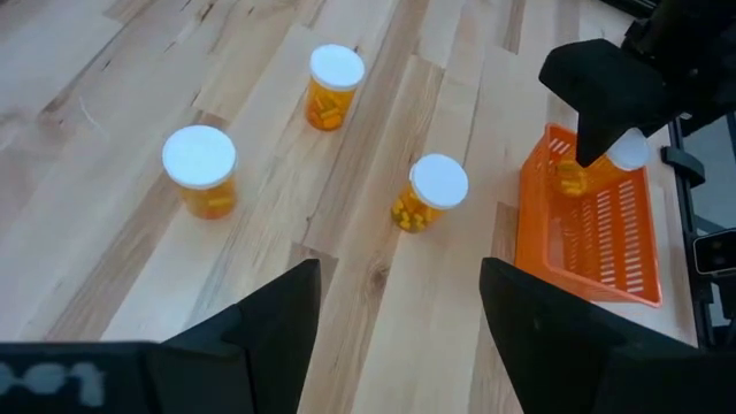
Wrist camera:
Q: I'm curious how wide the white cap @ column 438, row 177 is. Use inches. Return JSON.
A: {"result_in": 1.7}
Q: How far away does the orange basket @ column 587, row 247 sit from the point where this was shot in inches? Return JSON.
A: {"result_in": 14.8}
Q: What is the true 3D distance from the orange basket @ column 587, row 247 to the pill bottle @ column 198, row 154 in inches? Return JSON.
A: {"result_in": 14.4}
